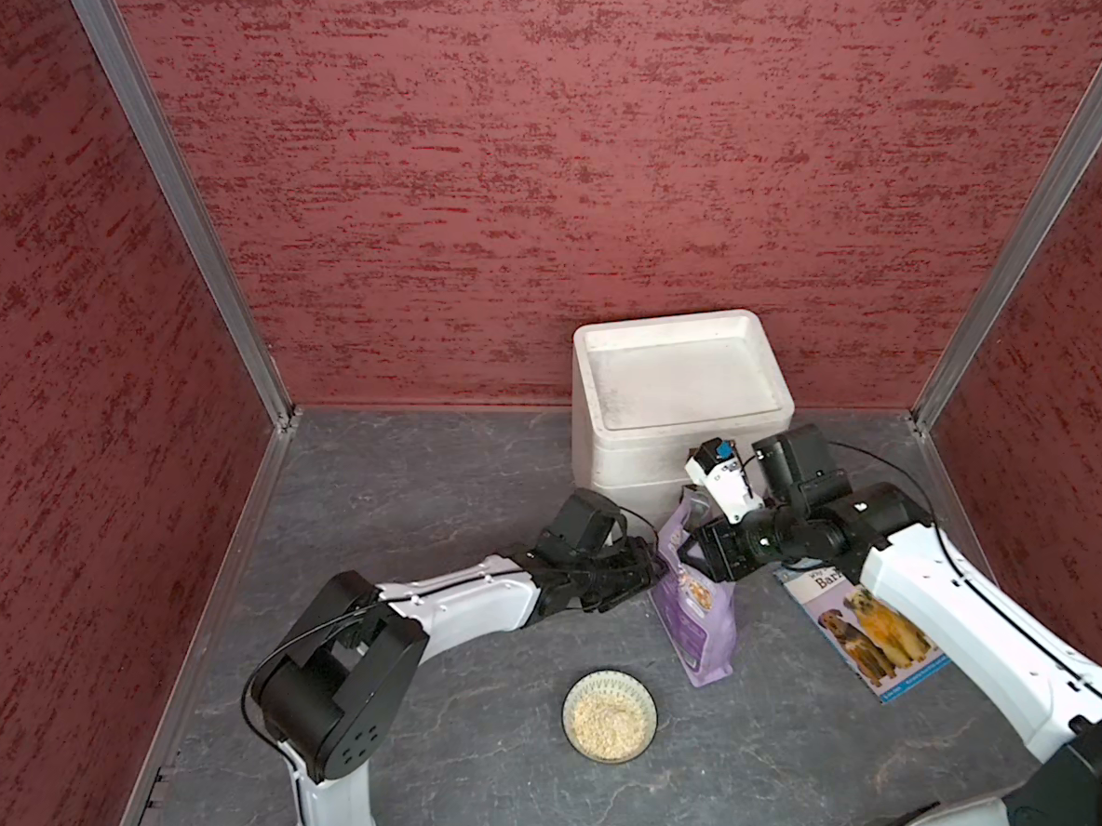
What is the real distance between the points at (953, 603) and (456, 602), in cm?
38.8
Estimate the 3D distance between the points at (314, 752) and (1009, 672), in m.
0.49
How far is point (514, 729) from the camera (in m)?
0.87
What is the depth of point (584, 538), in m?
0.74
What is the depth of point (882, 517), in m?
0.56
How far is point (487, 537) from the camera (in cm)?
106.2
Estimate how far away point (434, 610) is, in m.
0.54
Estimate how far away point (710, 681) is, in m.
0.91
